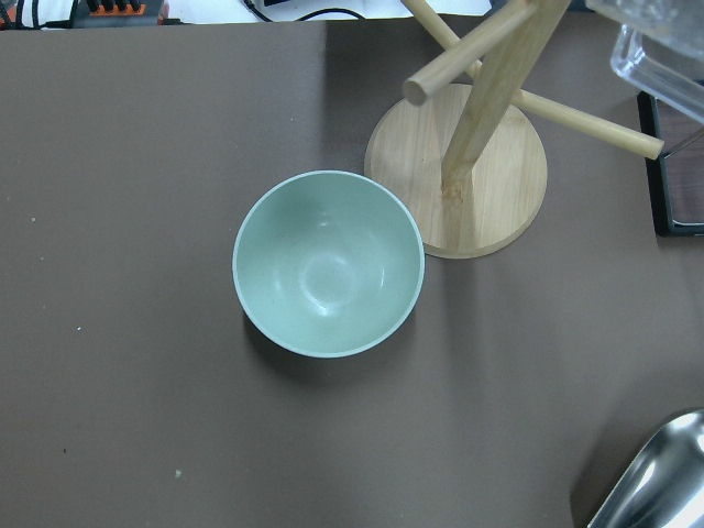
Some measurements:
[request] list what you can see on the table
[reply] A pale green bowl, a wooden stand with peg arms, a shiny metal object, some clear plastic, a black-edged object, and some cables by a device with orange parts.
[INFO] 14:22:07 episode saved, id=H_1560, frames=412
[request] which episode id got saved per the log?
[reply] The saved episode id is H_1560.
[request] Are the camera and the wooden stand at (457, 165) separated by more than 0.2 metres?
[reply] Yes.
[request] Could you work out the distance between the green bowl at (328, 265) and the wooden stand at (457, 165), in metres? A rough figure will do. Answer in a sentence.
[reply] Measured point to point, the green bowl at (328, 265) and the wooden stand at (457, 165) are 0.13 metres apart.
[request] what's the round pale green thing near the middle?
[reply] It's a bowl.
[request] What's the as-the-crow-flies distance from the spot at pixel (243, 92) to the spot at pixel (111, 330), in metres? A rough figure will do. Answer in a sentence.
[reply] The 3D distance between the spot at pixel (243, 92) and the spot at pixel (111, 330) comes to 0.23 metres.
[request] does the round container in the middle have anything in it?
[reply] No, it's empty.
